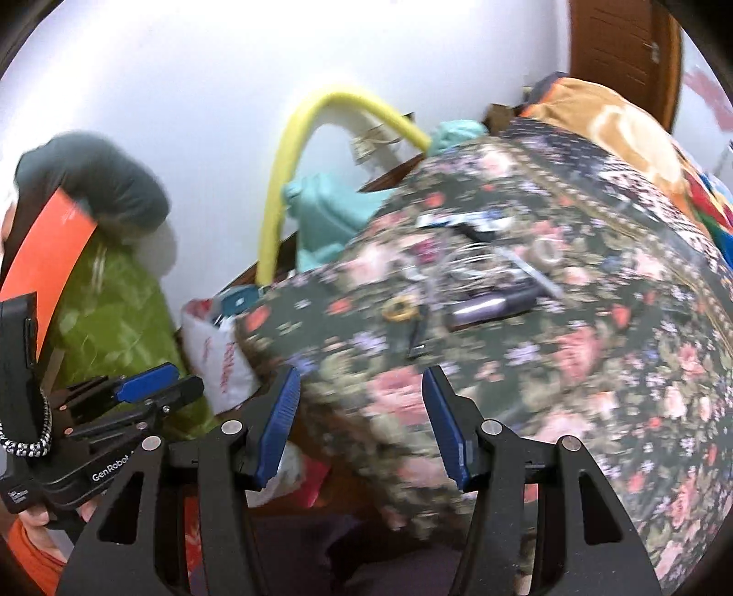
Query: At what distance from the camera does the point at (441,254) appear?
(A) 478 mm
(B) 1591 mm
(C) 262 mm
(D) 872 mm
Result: C
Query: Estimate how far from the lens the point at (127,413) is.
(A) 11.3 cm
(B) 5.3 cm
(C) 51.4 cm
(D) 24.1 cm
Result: A
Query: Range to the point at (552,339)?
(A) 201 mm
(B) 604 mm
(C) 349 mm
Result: A
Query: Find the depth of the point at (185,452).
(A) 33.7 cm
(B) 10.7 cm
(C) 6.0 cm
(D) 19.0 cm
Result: C
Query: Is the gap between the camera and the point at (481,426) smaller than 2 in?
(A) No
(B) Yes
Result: A
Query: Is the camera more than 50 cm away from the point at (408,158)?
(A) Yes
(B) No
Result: A
